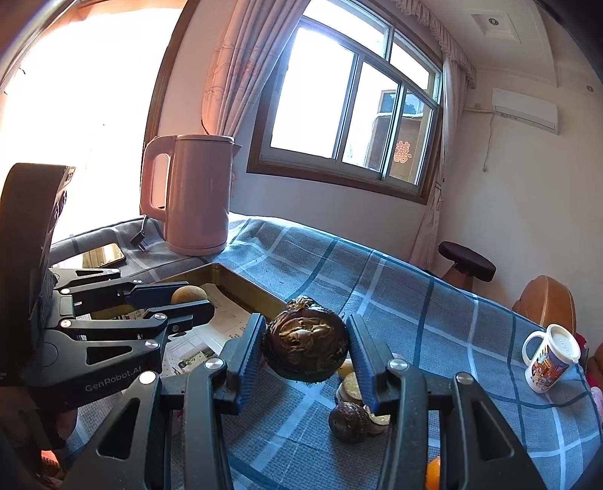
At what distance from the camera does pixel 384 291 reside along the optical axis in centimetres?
38.5

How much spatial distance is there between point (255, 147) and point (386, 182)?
117.9 centimetres

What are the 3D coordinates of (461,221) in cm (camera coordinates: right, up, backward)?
(166.7, 40.4, -201.8)

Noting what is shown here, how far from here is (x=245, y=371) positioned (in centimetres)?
7.6

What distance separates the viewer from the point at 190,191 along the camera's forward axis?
37.4 cm

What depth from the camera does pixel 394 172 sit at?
187.1 cm

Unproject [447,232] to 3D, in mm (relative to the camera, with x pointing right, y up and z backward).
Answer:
(1565, 293, -2166)

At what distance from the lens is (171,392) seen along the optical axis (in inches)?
2.41

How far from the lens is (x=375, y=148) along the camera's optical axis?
5.343ft

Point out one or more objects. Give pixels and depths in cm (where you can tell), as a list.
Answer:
- white mug [550, 358]
- dark brown wrinkled fruit [305, 345]: 9.9 cm
- blue checked tablecloth [433, 320]: 34.1 cm

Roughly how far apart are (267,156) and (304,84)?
0.532 m

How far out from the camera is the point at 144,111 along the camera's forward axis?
0.716 metres

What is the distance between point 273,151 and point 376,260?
1011 mm

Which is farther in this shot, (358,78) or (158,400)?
(358,78)

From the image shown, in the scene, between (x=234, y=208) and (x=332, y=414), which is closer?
(x=332, y=414)

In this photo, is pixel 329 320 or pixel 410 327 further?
pixel 410 327

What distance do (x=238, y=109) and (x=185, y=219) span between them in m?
0.742

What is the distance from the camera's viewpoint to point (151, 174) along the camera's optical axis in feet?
1.143
